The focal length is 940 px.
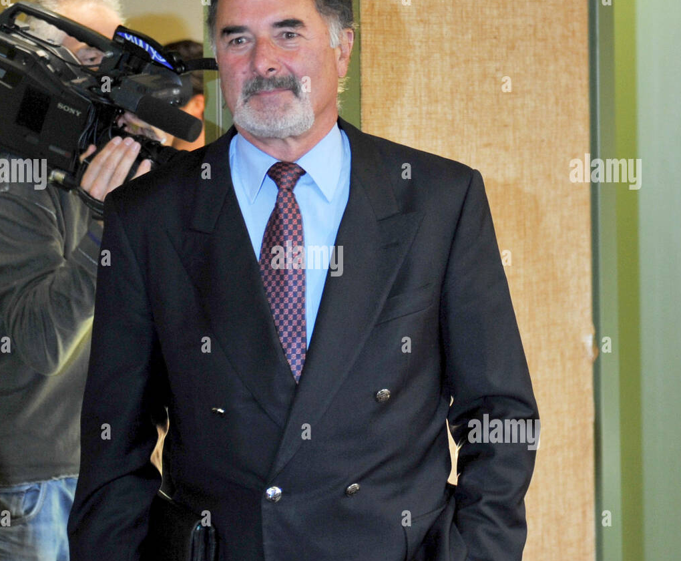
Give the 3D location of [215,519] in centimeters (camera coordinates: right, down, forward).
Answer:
(-21, 40, 156)

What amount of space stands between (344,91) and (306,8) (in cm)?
64

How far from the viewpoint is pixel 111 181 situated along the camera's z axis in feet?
6.69

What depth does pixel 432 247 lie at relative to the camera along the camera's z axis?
63.2 inches

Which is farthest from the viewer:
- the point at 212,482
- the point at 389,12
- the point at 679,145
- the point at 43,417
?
the point at 679,145

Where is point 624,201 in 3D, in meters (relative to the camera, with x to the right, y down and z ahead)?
(0.81, -0.23, 2.73)

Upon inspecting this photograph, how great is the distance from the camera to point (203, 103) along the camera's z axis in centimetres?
215

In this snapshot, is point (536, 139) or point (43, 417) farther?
point (536, 139)

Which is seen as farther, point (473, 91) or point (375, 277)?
point (473, 91)

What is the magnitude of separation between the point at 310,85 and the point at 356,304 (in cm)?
40

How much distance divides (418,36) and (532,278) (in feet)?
2.35

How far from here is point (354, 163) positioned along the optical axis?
5.49 feet

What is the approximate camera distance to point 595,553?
2.68 meters

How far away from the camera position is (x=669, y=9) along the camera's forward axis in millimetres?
2802

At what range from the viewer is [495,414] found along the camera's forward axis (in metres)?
1.57

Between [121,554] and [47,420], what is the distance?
52 centimetres

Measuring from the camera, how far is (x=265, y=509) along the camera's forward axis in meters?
1.50

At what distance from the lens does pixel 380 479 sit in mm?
1548

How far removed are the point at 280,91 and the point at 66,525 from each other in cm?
105

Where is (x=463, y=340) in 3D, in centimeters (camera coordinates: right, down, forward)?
(21, 10, 159)

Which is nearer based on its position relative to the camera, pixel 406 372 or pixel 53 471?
pixel 406 372

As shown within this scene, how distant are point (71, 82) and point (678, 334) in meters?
1.86

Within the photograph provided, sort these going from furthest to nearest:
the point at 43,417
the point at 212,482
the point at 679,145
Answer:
the point at 679,145 > the point at 43,417 > the point at 212,482
